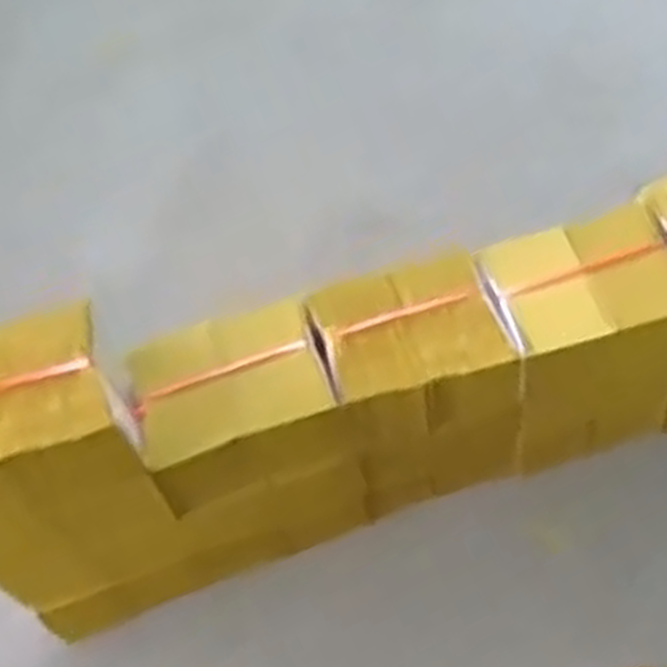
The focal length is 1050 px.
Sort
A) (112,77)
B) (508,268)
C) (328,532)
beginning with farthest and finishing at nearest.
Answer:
(112,77) → (328,532) → (508,268)

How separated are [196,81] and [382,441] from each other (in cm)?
90.4

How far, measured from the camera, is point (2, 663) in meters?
1.314

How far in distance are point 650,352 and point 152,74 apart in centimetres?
102.8

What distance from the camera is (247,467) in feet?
3.820

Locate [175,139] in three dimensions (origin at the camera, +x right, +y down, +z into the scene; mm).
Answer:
(-264, -327, 1832)

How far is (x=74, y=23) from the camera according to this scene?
6.201 ft

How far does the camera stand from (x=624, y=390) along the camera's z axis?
1315 millimetres

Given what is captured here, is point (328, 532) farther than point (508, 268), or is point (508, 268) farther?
point (328, 532)

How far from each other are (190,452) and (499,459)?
16.97 inches

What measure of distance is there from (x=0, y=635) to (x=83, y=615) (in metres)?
0.134

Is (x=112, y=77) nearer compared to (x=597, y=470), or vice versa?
(x=597, y=470)

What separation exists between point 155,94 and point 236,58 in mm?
159

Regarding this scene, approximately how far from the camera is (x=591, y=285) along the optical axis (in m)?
1.164

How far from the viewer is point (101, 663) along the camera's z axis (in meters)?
1.326

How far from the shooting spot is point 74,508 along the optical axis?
1.098 metres

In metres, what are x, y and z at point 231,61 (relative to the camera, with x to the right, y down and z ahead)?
(-0.176, -0.477, 1.898)

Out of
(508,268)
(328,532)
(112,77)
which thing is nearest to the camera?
(508,268)

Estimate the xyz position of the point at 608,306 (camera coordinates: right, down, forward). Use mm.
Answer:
(307, -30, 1154)

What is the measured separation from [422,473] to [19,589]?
48.9 centimetres

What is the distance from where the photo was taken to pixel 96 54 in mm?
1881

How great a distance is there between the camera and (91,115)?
1.848m

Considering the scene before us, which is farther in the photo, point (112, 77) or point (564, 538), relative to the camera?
point (112, 77)
